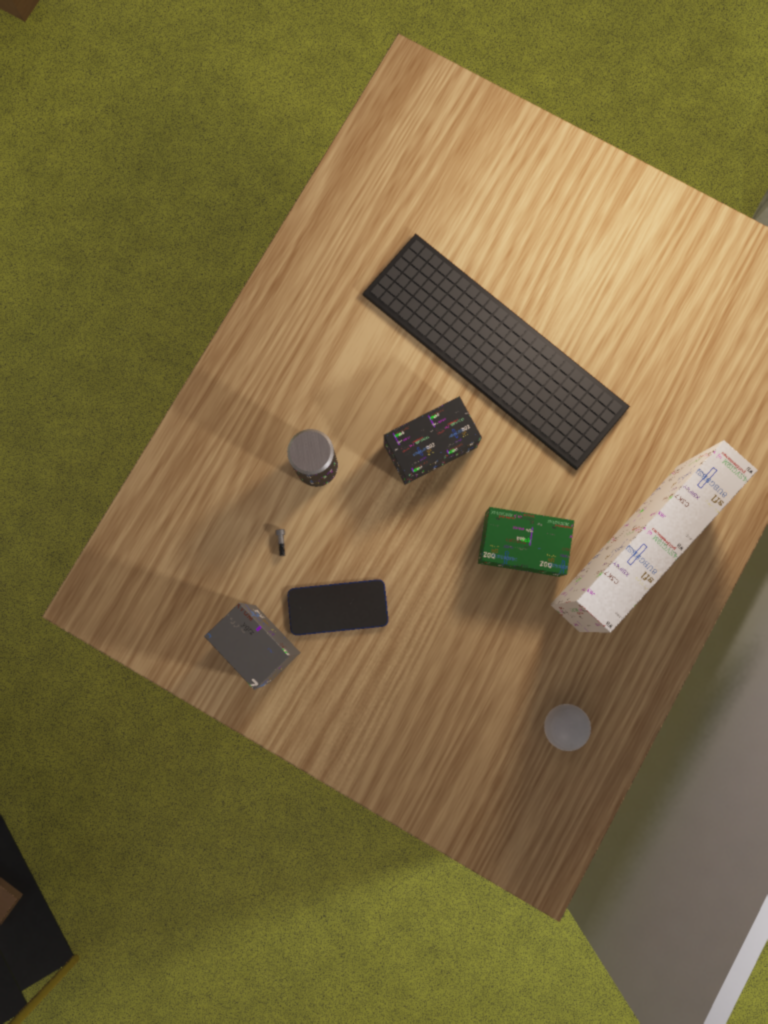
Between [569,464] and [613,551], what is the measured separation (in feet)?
0.64

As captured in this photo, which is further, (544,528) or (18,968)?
(18,968)

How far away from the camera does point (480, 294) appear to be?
4.708 ft

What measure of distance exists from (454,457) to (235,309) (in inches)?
16.55

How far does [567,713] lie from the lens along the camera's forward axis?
51.73 inches

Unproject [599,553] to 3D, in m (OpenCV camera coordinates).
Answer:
(0.324, 0.062, 1.378)

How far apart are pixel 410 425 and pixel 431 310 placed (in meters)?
0.21

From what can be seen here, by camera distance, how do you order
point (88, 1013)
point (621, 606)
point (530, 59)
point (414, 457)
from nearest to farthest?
point (621, 606) → point (414, 457) → point (88, 1013) → point (530, 59)

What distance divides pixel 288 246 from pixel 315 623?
0.60 metres

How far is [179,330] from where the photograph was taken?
2.32m

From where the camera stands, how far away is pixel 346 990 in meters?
2.12

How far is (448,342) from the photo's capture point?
1426mm

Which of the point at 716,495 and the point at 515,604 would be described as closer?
the point at 716,495

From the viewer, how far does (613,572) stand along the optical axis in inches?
47.24

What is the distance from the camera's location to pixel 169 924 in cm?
214.0

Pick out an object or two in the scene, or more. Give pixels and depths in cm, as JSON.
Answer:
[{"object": "box", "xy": [432, 440], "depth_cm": 134.3}]

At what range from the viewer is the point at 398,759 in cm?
136.4

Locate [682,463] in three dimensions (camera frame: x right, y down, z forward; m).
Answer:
(0.453, -0.074, 1.392)
